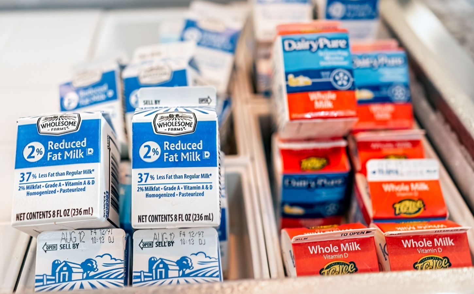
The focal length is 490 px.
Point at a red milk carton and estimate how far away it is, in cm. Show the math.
Location: (329, 250)
Opposite edges: (282, 251), (375, 249)
Size in pixels = √((375 − 282)² + (251 − 249)²) = 93 px
True size ≈ 7.0 cm
Distance from the camera = focal length × true size / size in pixels = 490 × 7.0 / 93 = 36.9 cm
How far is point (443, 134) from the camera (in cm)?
49.0
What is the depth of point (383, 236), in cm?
37.7
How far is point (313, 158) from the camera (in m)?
0.461
